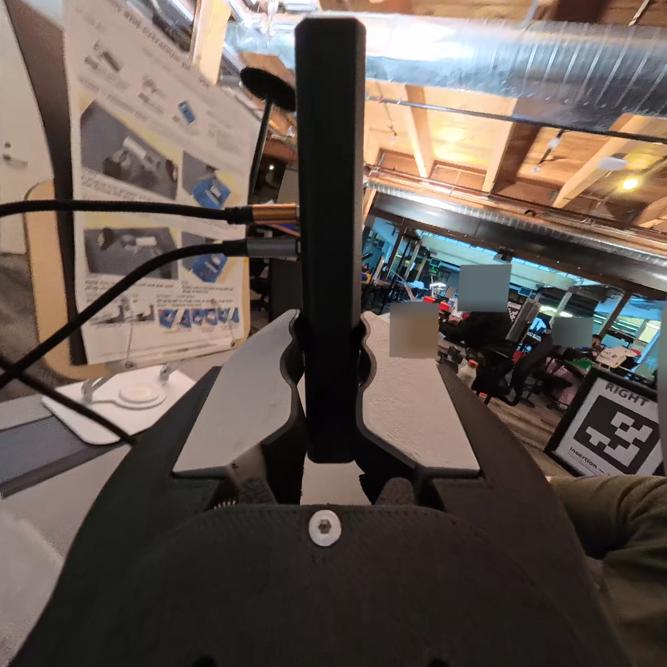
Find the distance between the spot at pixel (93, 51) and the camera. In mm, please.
~315 millimetres.
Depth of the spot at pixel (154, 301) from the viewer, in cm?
~41.6 centimetres.
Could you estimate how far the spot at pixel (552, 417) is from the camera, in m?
~3.702 metres.
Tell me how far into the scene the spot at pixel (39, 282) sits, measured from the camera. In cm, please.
~30.3 centimetres.
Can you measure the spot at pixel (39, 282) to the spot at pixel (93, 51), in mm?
~267 millimetres.
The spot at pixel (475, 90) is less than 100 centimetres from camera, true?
No.
